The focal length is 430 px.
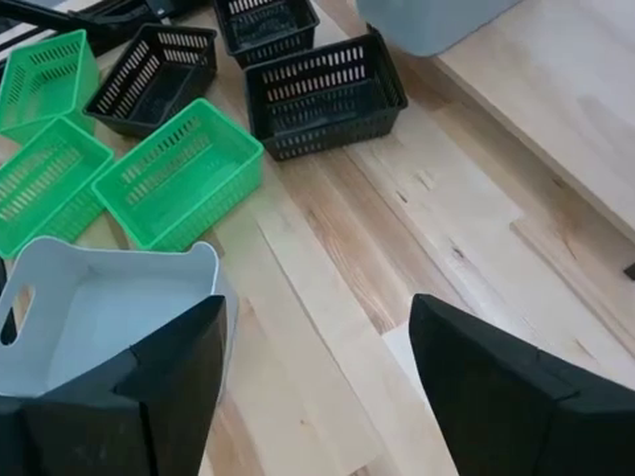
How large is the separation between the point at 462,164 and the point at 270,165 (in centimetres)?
20.3

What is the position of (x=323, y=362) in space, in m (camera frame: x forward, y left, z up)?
(0.373, -0.005, -0.109)

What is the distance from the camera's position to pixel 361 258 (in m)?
0.413

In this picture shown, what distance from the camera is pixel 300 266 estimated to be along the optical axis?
0.419 m

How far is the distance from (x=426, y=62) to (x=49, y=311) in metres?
0.499

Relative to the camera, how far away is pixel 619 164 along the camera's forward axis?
0.375m

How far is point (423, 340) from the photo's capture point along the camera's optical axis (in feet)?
0.324

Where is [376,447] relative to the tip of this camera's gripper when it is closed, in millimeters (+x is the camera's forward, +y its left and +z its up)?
(227, -44, -145)

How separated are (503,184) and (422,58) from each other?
19.4 cm

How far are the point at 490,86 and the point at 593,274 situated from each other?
19.9 centimetres

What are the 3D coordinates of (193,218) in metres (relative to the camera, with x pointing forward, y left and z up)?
(0.410, 0.121, 0.019)

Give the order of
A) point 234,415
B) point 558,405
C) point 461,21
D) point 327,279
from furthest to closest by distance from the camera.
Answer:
point 461,21
point 327,279
point 234,415
point 558,405

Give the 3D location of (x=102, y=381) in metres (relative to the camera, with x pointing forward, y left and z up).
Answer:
(0.060, 0.031, -0.021)

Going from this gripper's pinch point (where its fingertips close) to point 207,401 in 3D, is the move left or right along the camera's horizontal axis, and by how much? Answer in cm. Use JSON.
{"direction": "left", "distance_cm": 2.5}

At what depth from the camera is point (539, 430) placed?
63 mm

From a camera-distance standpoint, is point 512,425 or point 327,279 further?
point 327,279

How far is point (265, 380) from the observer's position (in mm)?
372

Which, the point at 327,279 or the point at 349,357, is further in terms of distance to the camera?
the point at 327,279

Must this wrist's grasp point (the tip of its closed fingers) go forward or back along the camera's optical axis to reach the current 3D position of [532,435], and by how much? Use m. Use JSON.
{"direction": "back", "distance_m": 0.045}

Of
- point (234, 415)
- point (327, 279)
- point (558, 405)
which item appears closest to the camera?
point (558, 405)

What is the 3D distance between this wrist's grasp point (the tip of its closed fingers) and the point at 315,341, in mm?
283

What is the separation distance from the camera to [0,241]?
1.447 ft

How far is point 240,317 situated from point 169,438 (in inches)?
13.52

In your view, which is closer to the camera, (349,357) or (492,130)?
(349,357)

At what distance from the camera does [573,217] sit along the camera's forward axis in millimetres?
402

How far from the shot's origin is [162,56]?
1.962 feet

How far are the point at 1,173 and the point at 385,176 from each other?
429mm
